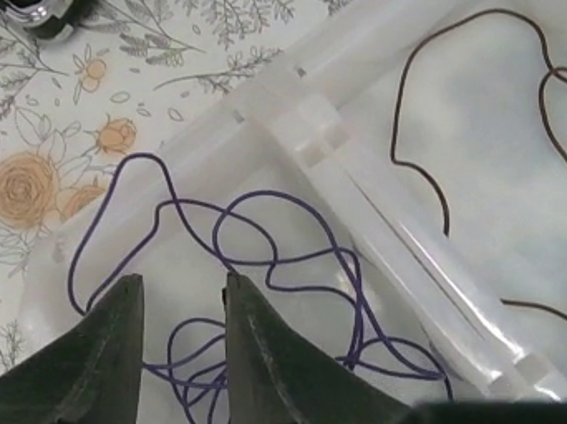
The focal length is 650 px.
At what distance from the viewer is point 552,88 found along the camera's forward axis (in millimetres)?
285

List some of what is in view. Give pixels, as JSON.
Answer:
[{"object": "dark brown cable", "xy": [562, 148]}]

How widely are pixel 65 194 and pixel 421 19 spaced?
0.180 m

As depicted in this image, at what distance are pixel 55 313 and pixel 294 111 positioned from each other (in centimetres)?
12.4

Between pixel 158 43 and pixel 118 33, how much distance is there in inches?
0.90

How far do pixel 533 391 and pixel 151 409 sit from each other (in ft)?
0.526

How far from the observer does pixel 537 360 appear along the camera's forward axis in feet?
0.644

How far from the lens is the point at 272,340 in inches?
4.02

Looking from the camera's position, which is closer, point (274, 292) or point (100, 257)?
point (100, 257)

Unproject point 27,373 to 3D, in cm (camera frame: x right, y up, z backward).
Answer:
(-3.5, -2.2, -8.5)

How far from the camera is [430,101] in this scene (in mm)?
291

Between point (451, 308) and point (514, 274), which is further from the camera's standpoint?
point (514, 274)

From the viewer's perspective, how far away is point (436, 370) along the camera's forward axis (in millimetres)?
265

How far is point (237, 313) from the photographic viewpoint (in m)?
0.120

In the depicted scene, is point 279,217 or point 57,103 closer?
point 279,217

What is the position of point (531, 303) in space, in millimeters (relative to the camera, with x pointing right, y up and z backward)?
(96, -36, -270)

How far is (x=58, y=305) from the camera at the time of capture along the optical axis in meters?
0.252

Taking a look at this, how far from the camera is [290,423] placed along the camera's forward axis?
0.068m
